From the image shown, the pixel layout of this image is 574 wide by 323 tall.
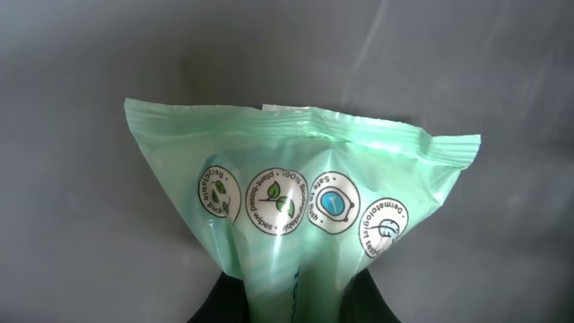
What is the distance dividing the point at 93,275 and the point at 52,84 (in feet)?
0.234

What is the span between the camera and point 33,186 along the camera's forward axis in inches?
4.16

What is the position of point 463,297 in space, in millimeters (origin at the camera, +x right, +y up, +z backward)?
(64, -50, -106)

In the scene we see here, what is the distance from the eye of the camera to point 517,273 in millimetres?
103

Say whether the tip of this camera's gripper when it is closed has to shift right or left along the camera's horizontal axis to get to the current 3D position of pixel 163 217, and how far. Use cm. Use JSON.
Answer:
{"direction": "left", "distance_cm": 4.4}

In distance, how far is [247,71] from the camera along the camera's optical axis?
0.098 m

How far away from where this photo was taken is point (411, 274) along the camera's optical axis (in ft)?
0.347

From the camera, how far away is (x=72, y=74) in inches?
3.94

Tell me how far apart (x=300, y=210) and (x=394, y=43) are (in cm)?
6.5

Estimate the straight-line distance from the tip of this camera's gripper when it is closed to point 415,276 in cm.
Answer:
4.9

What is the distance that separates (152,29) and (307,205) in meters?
0.079

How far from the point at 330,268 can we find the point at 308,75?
61mm

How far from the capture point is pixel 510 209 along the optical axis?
10.0 cm

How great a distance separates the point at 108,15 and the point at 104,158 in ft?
0.160

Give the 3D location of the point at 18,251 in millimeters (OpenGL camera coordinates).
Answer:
(-102, -34, -109)

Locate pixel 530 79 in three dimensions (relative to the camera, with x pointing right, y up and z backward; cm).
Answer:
(7.9, 2.7, -9.4)

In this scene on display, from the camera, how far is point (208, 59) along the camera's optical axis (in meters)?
0.098

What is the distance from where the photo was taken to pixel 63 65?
0.327 ft

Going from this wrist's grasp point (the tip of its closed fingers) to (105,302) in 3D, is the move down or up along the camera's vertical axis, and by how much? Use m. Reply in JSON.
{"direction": "down", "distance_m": 0.020}

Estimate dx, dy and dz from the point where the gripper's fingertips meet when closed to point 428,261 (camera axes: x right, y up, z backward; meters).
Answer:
(0.052, -0.002, -0.010)

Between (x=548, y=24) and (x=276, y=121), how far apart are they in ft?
0.299

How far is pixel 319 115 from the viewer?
89 millimetres
